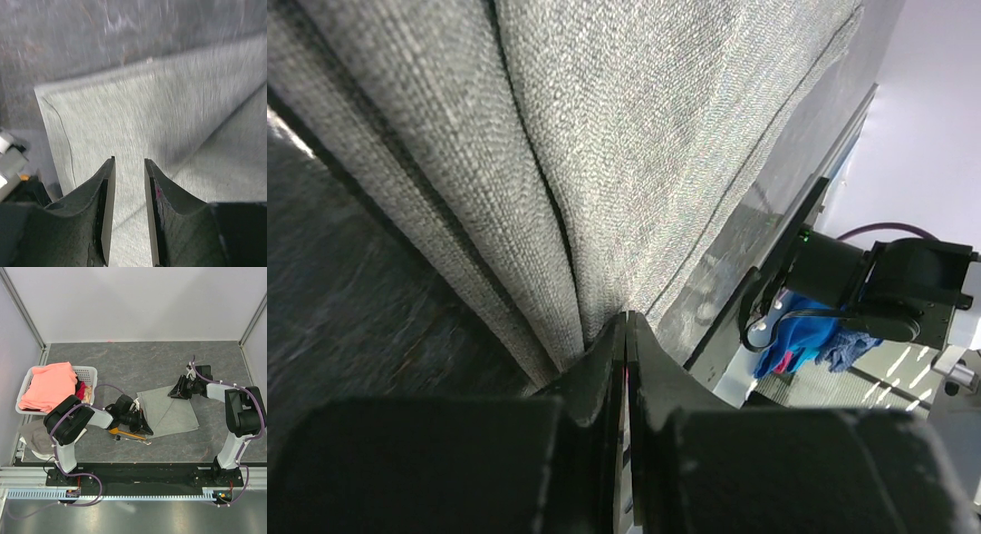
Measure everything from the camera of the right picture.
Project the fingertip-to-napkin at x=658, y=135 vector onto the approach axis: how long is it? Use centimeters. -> 1.9 cm
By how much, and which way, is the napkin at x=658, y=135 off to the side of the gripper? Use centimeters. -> 0.9 cm to the right
